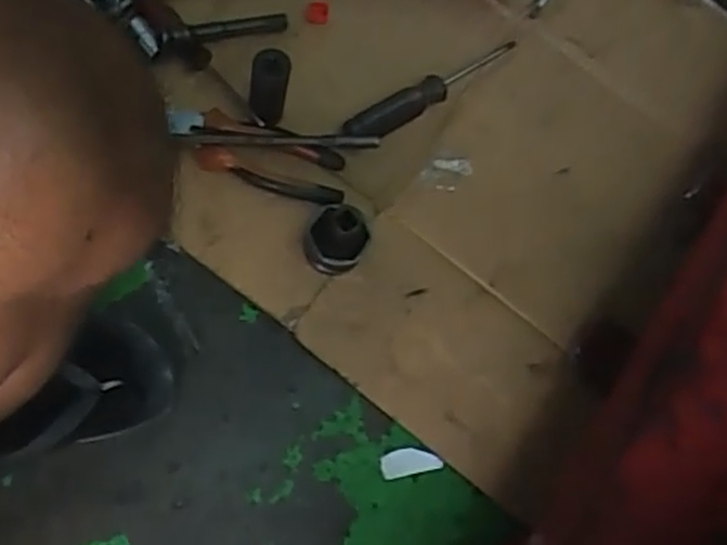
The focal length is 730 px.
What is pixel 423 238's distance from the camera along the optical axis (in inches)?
25.55

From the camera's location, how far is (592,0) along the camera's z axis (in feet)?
2.42

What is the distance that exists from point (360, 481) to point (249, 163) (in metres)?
0.28

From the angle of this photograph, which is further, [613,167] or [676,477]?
[613,167]

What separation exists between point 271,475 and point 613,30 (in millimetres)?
529

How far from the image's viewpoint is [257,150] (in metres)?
0.62

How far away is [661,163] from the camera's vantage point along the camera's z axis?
70.5 centimetres

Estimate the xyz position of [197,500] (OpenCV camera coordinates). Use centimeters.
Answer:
(-13.2, 18.1, 57.7)

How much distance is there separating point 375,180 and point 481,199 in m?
0.10

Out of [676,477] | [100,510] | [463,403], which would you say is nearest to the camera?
[676,477]

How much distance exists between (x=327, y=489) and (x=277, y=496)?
4.0cm

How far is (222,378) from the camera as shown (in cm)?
59.7

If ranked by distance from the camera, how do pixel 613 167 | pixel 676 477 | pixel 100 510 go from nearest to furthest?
pixel 676 477, pixel 100 510, pixel 613 167

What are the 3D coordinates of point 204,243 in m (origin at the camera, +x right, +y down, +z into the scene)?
(-0.136, -0.025, 0.610)

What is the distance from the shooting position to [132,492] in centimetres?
57.0

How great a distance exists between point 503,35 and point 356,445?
1.312ft

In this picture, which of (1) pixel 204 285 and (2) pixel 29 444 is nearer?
(2) pixel 29 444

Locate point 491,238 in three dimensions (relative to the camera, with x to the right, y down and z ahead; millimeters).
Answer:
(110, -30, 659)

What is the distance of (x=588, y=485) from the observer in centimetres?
51.2

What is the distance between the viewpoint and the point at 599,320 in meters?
0.65

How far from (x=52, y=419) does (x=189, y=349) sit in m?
0.12

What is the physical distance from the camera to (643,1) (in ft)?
2.48

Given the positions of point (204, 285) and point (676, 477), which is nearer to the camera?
point (676, 477)
